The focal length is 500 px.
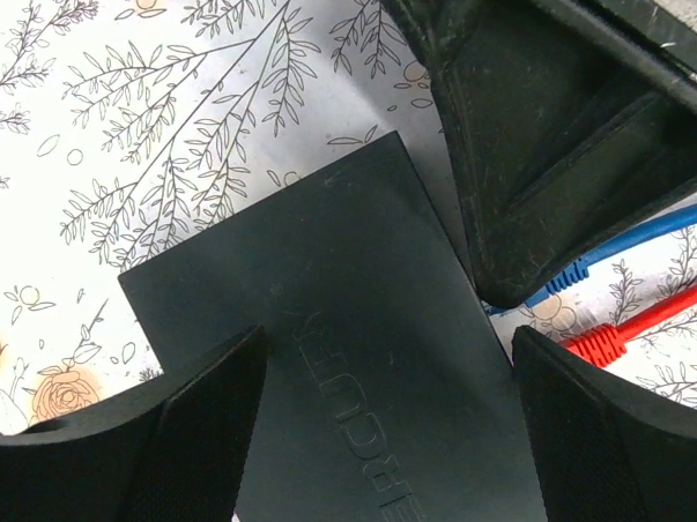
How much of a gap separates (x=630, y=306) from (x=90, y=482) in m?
0.157

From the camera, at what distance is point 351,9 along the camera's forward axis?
173 mm

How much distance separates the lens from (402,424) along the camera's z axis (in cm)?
14.8

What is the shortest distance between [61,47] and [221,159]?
0.239 feet

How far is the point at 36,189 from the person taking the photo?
0.644 feet

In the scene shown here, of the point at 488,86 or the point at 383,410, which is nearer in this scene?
the point at 488,86

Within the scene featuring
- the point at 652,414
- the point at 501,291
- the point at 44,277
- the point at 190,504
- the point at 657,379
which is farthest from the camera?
the point at 44,277

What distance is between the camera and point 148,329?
0.161 metres

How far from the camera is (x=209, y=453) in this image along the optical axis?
104mm

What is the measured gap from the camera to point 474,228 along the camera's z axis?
12.6 centimetres

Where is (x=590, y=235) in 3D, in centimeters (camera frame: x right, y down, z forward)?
(6.1, -0.7, 11.9)

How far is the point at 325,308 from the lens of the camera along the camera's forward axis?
15.1 cm

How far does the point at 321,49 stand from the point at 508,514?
16.3 centimetres

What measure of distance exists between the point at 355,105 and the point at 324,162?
0.022 metres

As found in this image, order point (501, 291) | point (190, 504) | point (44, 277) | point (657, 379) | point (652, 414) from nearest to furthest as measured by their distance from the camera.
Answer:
1. point (652, 414)
2. point (190, 504)
3. point (501, 291)
4. point (657, 379)
5. point (44, 277)

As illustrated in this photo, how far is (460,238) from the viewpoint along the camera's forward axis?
16.7 centimetres

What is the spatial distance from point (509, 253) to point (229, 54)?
121 millimetres

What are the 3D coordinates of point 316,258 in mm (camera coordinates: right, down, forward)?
(-9, -1, 151)

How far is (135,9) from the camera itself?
0.608 ft

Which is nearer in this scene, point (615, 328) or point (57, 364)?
point (615, 328)

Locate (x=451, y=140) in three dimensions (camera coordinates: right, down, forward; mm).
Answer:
(23, -27, 110)

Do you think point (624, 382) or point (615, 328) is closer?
point (624, 382)

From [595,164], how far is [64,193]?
0.182 metres
